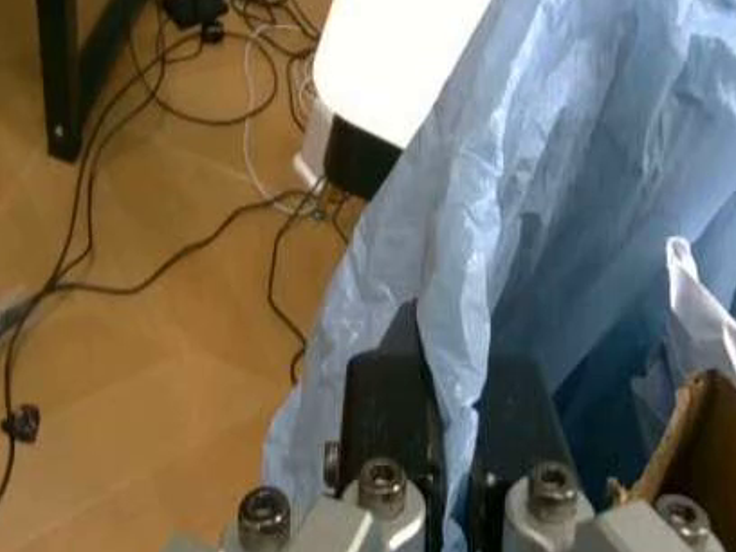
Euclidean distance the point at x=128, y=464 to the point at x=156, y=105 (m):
0.68
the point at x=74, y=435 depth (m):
0.94
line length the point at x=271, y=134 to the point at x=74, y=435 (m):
0.72
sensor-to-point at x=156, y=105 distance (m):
1.38
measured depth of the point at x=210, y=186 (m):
1.31
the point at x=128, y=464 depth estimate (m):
0.95
